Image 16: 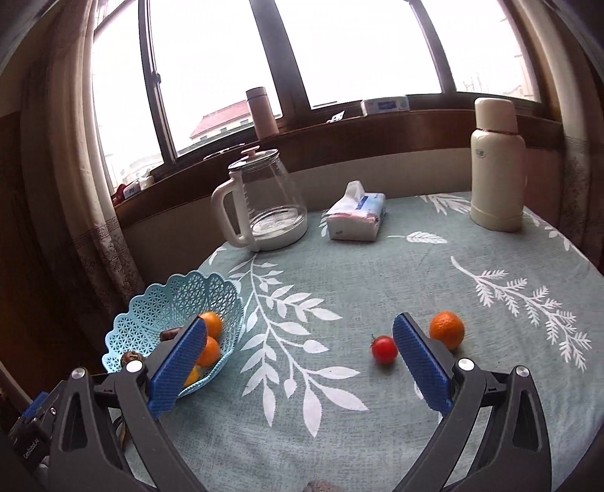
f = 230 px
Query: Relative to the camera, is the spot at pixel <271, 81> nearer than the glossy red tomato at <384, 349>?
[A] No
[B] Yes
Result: [A] No
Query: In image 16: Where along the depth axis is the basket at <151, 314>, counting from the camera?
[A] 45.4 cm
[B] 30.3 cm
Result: [B] 30.3 cm
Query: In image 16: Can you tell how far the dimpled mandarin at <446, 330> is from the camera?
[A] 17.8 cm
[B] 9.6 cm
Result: [A] 17.8 cm
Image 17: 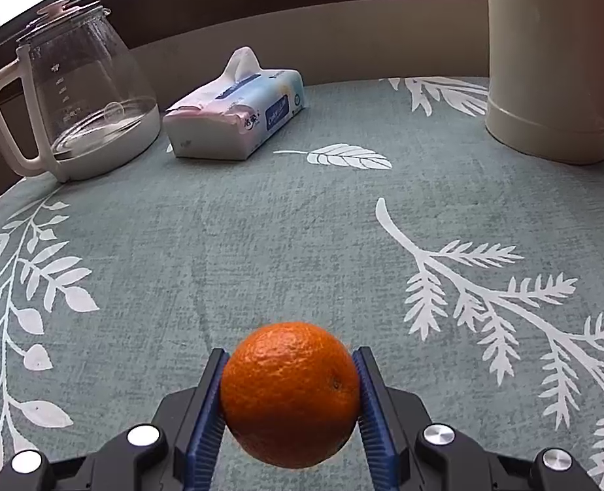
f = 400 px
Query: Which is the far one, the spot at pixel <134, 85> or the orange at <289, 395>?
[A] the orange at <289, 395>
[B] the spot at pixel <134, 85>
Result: [B] the spot at pixel <134, 85>
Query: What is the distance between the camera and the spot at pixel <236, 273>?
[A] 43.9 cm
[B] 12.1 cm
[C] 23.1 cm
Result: [C] 23.1 cm
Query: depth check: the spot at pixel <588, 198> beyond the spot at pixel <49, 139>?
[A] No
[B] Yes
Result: [A] No
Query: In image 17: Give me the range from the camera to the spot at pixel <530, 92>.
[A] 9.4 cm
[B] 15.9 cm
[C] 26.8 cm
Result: [C] 26.8 cm
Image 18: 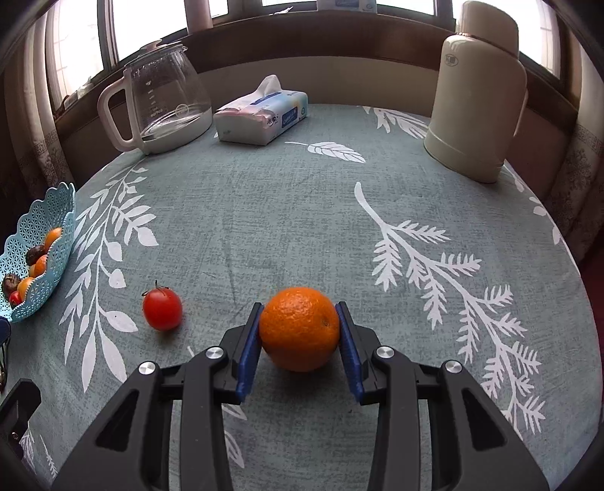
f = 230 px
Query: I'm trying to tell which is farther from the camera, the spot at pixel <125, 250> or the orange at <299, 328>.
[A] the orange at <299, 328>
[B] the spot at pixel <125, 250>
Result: [B] the spot at pixel <125, 250>
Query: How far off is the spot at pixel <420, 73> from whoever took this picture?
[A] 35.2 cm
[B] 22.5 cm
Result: [A] 35.2 cm
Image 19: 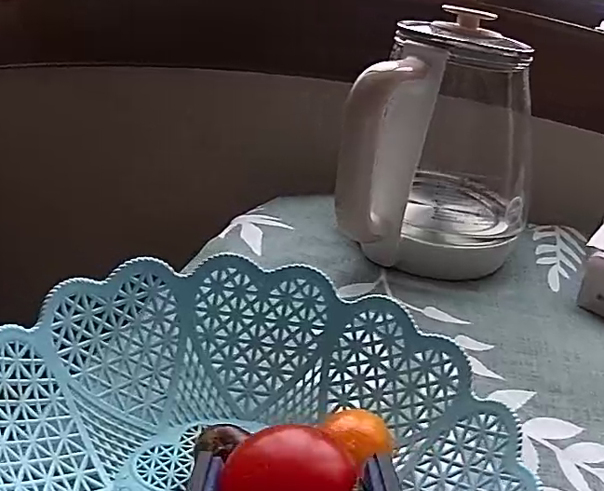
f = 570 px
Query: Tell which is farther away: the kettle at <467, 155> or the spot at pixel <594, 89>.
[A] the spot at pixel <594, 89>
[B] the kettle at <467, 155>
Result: [A] the spot at pixel <594, 89>
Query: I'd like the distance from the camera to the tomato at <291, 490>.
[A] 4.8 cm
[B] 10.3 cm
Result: [B] 10.3 cm
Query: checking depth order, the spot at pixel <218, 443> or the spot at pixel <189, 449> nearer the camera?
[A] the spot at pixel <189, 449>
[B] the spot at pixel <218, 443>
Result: [B] the spot at pixel <218, 443>
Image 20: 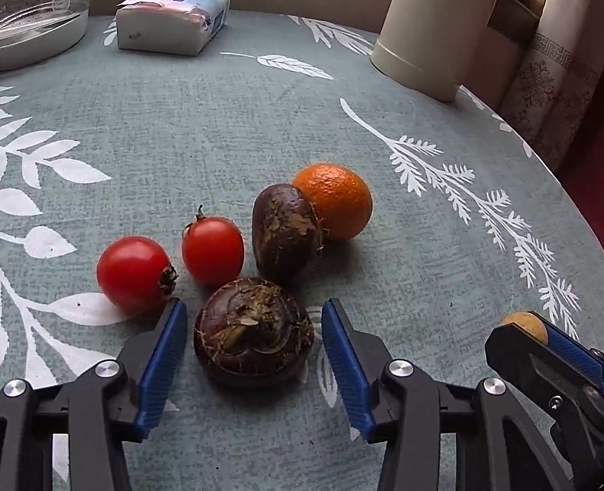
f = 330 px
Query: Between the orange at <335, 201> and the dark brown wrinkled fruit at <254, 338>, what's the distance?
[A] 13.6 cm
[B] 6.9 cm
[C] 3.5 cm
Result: [B] 6.9 cm
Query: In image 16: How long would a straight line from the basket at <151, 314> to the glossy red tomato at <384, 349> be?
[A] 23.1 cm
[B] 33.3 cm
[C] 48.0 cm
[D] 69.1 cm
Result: [B] 33.3 cm
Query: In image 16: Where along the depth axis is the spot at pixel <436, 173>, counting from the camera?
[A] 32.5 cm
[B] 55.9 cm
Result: [B] 55.9 cm
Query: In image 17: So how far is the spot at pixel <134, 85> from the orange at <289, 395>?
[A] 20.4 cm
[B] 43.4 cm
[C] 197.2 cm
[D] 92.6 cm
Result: [B] 43.4 cm
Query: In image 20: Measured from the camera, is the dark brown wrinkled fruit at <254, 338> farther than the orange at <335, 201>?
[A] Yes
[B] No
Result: [B] No
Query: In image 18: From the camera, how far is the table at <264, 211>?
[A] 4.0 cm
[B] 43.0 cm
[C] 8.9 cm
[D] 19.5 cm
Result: [D] 19.5 cm
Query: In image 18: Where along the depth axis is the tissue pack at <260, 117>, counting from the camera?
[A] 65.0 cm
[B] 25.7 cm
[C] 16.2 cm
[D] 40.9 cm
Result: [B] 25.7 cm
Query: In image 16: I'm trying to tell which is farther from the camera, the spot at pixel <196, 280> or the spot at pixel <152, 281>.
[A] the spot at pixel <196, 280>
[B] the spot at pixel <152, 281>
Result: [B] the spot at pixel <152, 281>
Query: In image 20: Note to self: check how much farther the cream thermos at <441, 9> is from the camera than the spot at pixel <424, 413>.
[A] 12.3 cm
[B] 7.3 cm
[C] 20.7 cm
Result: [C] 20.7 cm
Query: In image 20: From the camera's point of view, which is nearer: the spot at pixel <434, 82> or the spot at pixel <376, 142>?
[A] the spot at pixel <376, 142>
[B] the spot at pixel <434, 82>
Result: [A] the spot at pixel <376, 142>
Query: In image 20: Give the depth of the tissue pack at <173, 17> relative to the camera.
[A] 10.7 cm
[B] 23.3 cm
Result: [B] 23.3 cm
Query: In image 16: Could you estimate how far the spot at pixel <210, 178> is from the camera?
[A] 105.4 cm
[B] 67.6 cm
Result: [B] 67.6 cm
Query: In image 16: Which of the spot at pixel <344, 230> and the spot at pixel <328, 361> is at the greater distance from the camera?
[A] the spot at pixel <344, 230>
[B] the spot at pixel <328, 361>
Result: [A] the spot at pixel <344, 230>
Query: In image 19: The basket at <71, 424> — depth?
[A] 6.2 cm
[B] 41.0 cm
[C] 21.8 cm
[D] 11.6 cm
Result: [C] 21.8 cm
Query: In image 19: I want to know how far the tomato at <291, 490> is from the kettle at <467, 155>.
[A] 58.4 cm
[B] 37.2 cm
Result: [B] 37.2 cm
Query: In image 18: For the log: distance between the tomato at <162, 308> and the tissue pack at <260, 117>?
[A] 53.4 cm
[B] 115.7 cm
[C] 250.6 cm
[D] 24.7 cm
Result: [D] 24.7 cm
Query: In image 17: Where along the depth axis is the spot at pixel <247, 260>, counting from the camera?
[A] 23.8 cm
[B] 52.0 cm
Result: [A] 23.8 cm
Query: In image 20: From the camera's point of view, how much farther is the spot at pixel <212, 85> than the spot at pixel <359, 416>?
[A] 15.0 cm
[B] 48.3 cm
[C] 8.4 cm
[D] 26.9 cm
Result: [A] 15.0 cm
